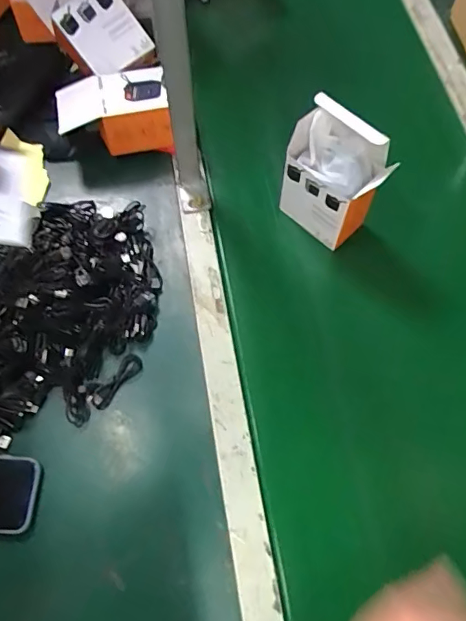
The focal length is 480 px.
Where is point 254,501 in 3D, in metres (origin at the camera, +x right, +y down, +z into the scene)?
(0.023, 0.201, 0.509)

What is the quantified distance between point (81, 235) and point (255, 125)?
0.343 meters

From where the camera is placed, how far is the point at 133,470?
536 mm

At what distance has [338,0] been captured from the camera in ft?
2.771

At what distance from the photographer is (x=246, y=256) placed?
67.6cm

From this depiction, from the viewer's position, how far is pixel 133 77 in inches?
26.61

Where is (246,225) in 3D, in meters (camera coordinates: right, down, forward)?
(0.020, -0.120, 0.676)

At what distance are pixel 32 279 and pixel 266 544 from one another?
38.7cm

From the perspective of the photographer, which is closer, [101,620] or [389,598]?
[389,598]

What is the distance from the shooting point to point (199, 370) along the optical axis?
56.9cm

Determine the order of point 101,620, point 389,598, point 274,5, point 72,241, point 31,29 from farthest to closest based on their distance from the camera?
point 274,5 > point 31,29 > point 72,241 > point 101,620 > point 389,598

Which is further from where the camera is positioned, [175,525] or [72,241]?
[72,241]

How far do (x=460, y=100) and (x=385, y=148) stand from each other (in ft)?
1.095

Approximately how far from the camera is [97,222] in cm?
63.3

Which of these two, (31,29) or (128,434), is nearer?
(128,434)

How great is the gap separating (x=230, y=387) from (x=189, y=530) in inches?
6.19

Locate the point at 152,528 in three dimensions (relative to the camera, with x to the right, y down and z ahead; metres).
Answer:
(-0.085, 0.231, 0.509)

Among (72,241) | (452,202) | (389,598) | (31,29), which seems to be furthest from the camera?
(31,29)

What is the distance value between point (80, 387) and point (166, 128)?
0.373m

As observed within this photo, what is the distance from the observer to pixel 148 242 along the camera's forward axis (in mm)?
639

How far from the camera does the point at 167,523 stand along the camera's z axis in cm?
51.0

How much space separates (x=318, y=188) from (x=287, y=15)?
1.422 ft

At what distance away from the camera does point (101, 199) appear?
0.682m
